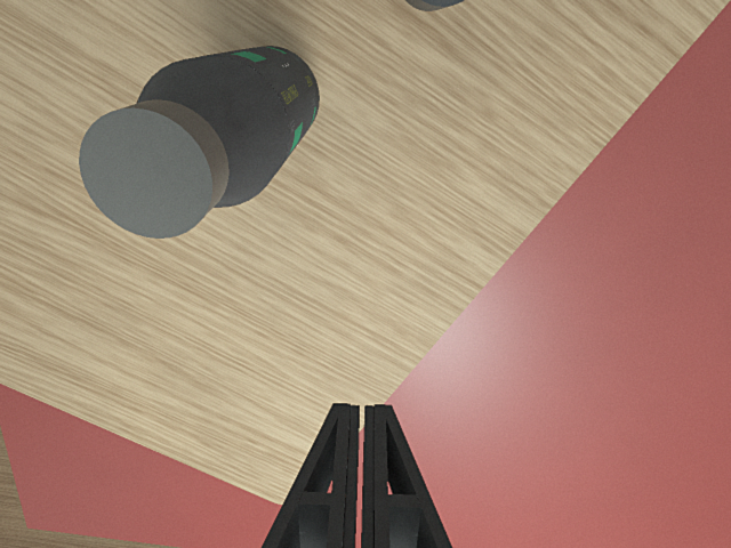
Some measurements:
distance the bottle at pixel (190, 153) to the surface at (532, 225): 20 cm
the bottle at pixel (190, 153) depth value: 11 cm
the surface at (364, 329) depth from viewpoint: 30 cm
